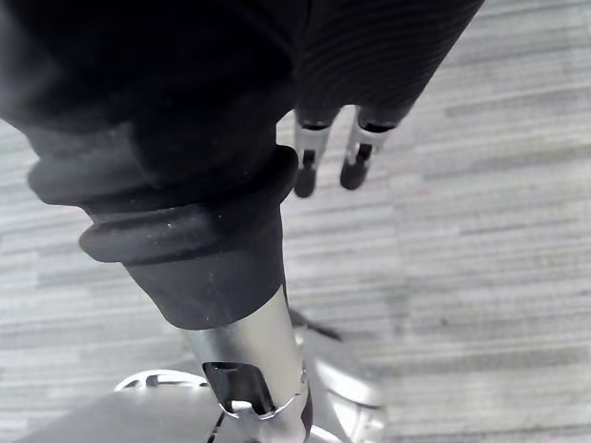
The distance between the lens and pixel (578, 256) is 0.534m.
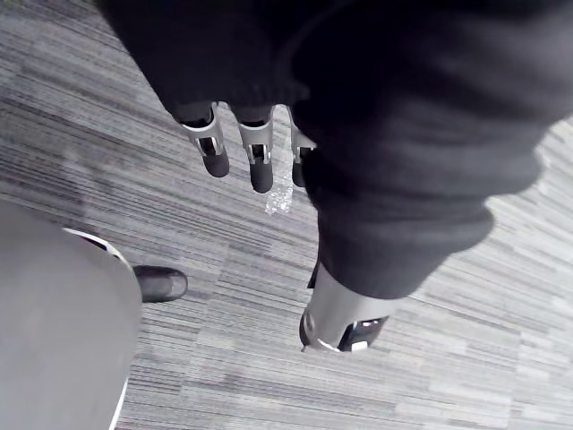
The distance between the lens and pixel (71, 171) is 0.490m.
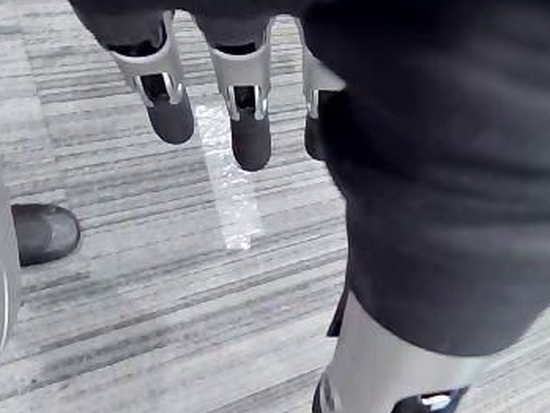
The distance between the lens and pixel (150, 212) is 0.595m.
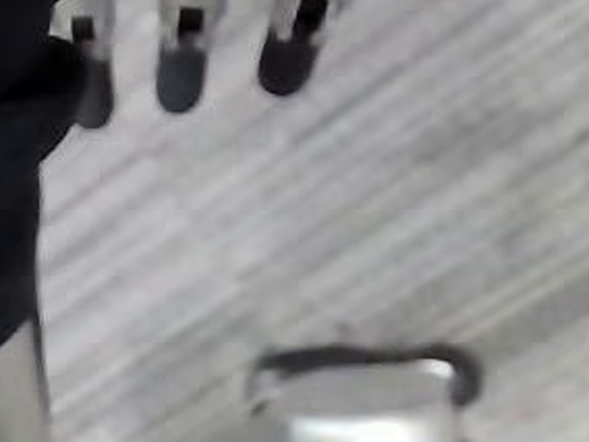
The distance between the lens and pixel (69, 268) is 0.576m.
